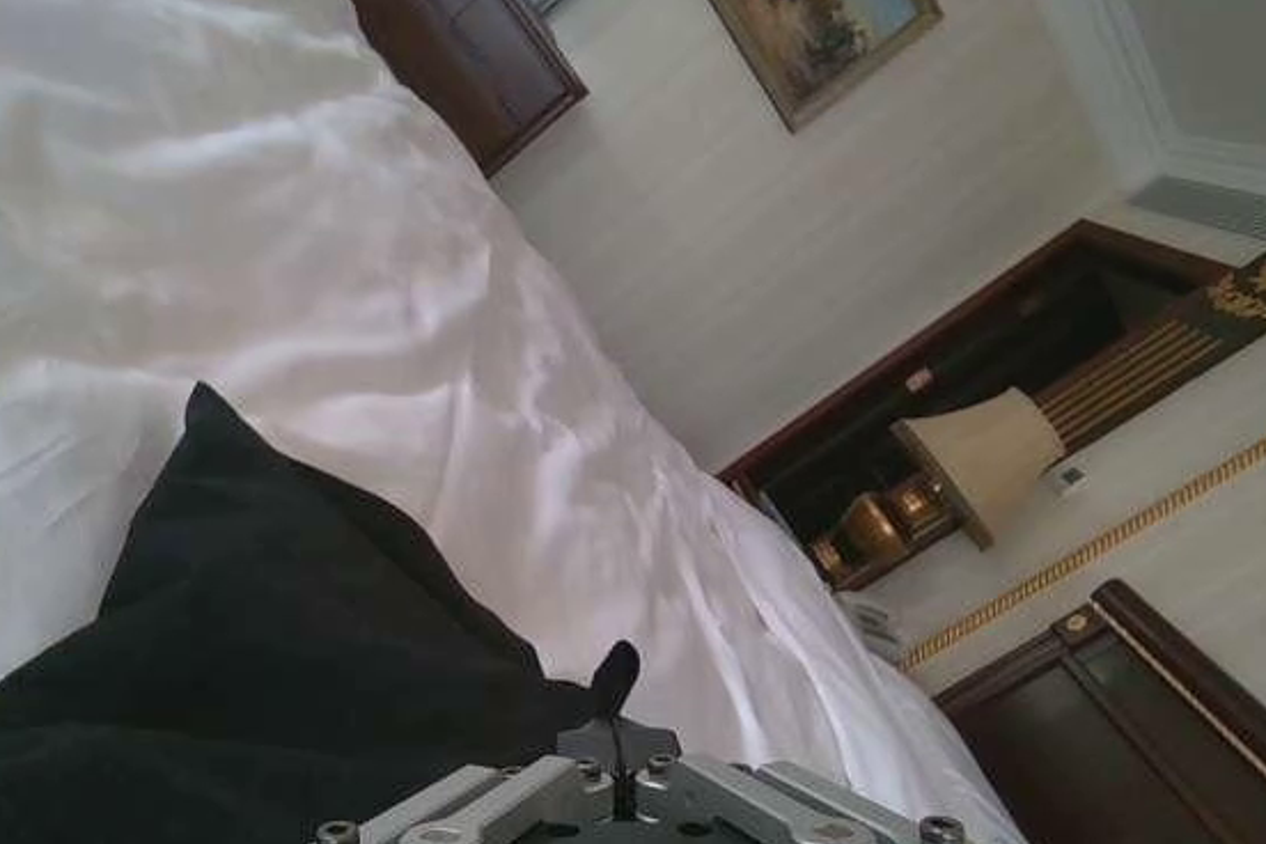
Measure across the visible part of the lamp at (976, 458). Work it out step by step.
Real span: about 32.2 cm
Edge pixels: (941, 485), (1041, 412)
Span in pixels = sqrt((1041 - 941)^2 + (485 - 412)^2) = 124 px
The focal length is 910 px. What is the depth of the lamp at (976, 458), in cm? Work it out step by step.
Depth = focal length * real span / span in pixels = 910 * 32.2 / 124 = 236.3 cm
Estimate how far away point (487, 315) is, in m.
0.808
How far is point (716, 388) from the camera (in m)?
3.644
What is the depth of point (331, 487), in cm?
34.5
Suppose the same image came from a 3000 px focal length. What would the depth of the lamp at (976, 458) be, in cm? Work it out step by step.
Depth = focal length * real span / span in pixels = 3000 * 32.2 / 124 = 779.0 cm
